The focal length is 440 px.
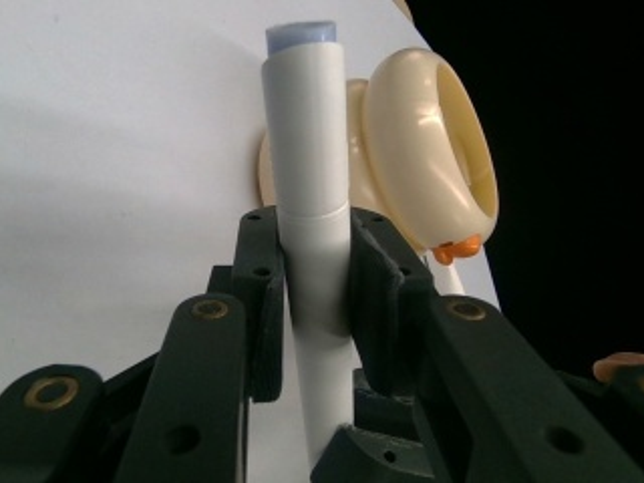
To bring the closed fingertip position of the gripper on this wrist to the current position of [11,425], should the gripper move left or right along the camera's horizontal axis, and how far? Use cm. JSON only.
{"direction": "left", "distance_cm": 3.7}

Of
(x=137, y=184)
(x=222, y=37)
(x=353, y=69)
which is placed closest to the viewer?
(x=137, y=184)

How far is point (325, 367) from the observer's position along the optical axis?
100 millimetres

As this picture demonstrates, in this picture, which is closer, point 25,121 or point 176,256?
point 25,121

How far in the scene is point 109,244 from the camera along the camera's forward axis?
0.151 meters

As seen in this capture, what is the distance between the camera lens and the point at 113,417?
0.195 ft

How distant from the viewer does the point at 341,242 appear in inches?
3.65

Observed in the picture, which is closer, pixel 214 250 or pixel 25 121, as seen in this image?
pixel 25 121

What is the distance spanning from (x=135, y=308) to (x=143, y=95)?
3.65 inches

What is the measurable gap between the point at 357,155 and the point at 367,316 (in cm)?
12.1

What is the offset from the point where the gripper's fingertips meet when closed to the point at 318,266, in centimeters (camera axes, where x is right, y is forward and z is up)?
(0.0, -2.0, 0.1)

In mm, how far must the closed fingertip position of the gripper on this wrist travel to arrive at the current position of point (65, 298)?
86

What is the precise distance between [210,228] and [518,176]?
61.6 cm

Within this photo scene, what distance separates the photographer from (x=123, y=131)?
16.8 centimetres

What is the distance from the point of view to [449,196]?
0.612 feet

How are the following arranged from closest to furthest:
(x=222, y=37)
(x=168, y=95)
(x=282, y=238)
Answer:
(x=282, y=238)
(x=168, y=95)
(x=222, y=37)

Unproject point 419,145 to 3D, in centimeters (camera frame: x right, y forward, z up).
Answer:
(3.9, 18.2, 3.9)

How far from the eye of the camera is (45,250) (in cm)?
13.1

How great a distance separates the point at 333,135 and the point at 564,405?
56 millimetres

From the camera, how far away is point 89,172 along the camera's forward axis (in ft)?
0.495

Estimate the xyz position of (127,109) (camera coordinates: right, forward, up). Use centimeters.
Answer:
(-8.0, 17.2, 5.4)

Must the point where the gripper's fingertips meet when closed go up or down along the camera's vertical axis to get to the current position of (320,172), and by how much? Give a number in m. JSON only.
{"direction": "up", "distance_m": 0.020}

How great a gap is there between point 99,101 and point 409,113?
0.124 m

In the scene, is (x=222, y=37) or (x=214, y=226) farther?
(x=222, y=37)

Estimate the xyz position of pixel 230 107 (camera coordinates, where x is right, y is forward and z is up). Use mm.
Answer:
(-49, 228, 71)

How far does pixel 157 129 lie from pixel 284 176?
4.73 inches

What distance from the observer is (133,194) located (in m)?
0.165
